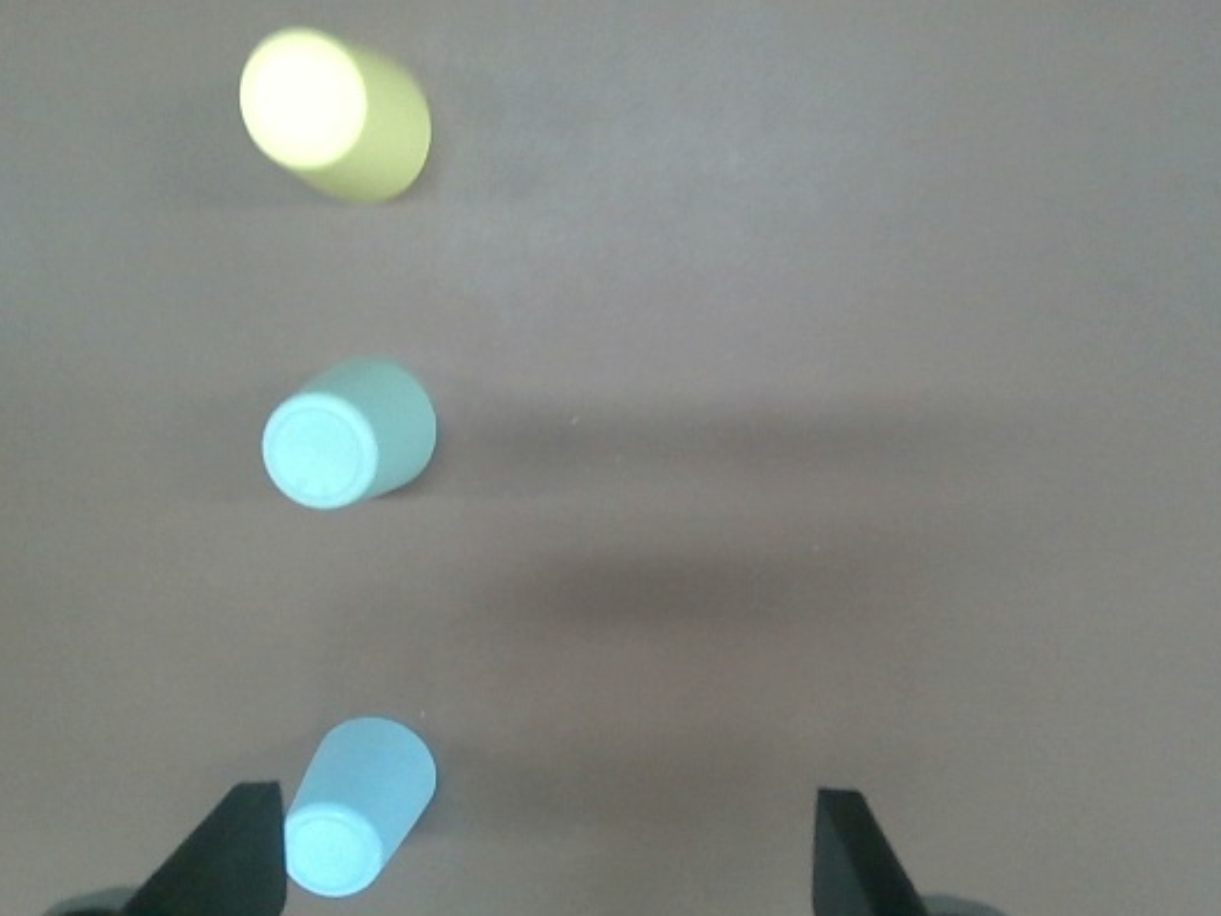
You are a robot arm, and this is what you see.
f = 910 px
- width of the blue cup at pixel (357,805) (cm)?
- Approx. 6.5 centimeters.
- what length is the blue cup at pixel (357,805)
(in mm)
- Approx. 106 millimeters.
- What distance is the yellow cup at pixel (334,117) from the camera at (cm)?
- Approx. 39.2 centimeters.
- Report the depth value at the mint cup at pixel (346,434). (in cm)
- Approx. 42.1 centimeters.
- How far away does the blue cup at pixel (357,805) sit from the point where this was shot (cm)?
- Approx. 46.8 centimeters.
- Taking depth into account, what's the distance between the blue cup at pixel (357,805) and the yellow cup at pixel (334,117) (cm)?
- Approx. 33.7 centimeters.
